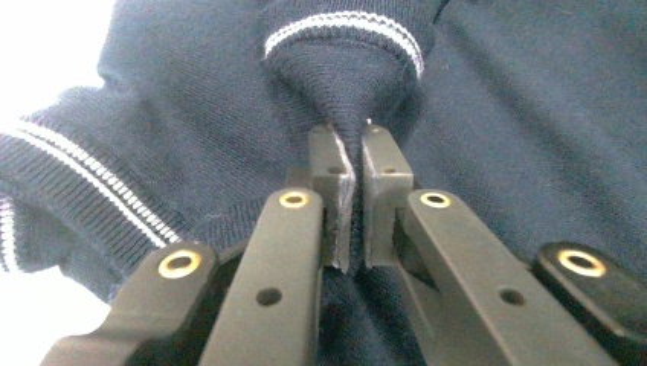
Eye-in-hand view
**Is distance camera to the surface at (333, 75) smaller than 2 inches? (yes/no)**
No.

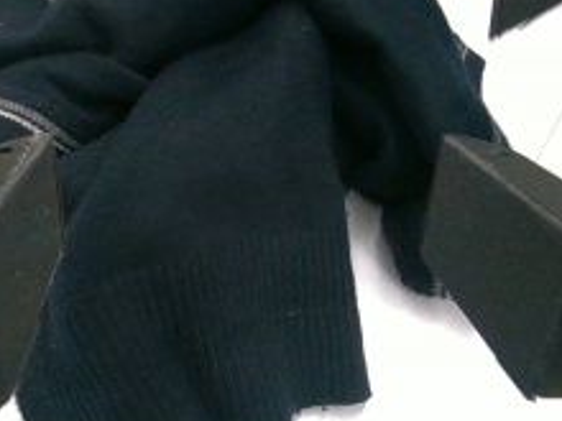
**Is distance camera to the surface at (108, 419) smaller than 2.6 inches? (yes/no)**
No.

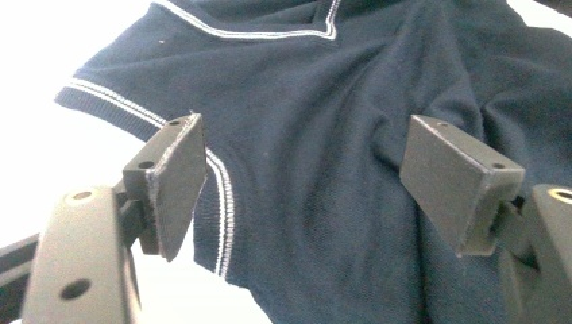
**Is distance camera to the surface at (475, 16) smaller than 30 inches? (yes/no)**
Yes.

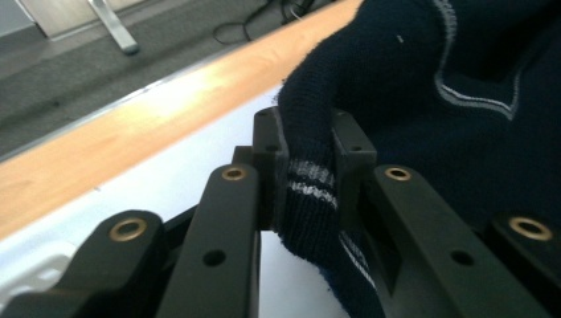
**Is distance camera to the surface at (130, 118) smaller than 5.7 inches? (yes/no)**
No.

